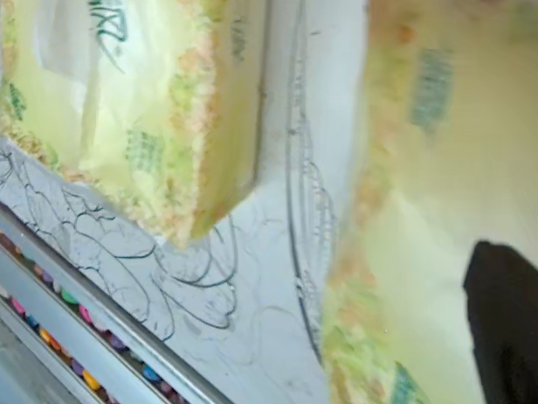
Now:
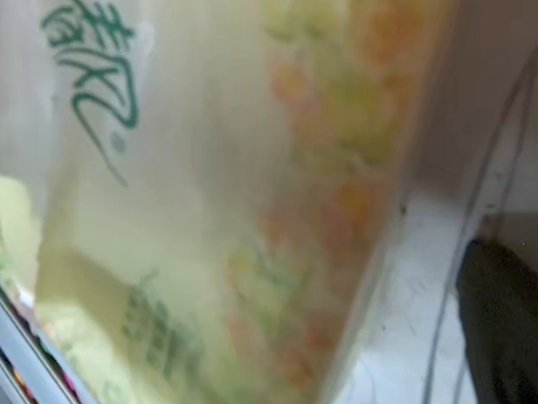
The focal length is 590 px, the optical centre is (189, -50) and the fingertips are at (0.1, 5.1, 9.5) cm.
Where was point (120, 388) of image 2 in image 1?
[126, 190]
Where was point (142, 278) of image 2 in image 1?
[132, 123]
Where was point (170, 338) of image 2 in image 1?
[148, 149]
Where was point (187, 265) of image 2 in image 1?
[151, 102]
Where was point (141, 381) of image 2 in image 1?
[136, 181]
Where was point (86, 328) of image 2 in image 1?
[107, 164]
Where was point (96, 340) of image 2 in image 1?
[112, 169]
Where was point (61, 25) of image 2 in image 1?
out of view
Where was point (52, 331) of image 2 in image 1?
[89, 179]
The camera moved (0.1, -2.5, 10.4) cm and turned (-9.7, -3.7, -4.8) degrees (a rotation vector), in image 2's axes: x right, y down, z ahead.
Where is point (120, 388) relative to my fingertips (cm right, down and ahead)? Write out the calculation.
Match in image 1: (126, 190)
Lens distortion: small
Corrected for the turn = (126, 190) rotated by (9.7, 3.7, 4.8) degrees = (152, 75)
Parallax in y = 75 - 388 = -313 px
Pixels from centre = 75 - (-50) = 125 px
Depth = (focal length · move down - pixels from centre · move ahead) / parallax = (590 · (-2.5) - 125 · 10.4) / (-313) = (-1475 - 1300) / (-313) = -2775 / (-313) = 8.9 cm
Right of the camera ≈ -1.0 cm
Down from the camera ≈ 6.2 cm
Offset = (right, down, depth) - fingertips = (-1.0, 6.2, 8.9) - (0.1, 5.1, 9.5) = (-1.1, 1.1, -0.6) cm
Would the fingertips close on that exact spot? yes
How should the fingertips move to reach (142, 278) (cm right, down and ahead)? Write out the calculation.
Match in image 1: (132, 123)
Lens distortion: small
Corrected for the turn = (132, 123) rotated by (9.7, 3.7, 4.8) degrees = (162, 15)
Parallax in y = 15 - 278 = -263 px
Pixels from centre = 15 - (-50) = 65 px
Depth = (focal length · move down - pixels from centre · move ahead) / parallax = (590 · (-2.5) - 65 · 10.4) / (-263) = (-1475 - 676) / (-263) = -2151 / (-263) = 8.2 cm
Right of the camera ≈ -0.7 cm
Down from the camera ≈ 4.3 cm
Offset = (right, down, depth) - fingertips = (-0.7, 4.3, 8.2) - (0.1, 5.1, 9.5) = (-0.8, -0.8, -1.3) cm
Would the fingertips close on that exact spot? maybe
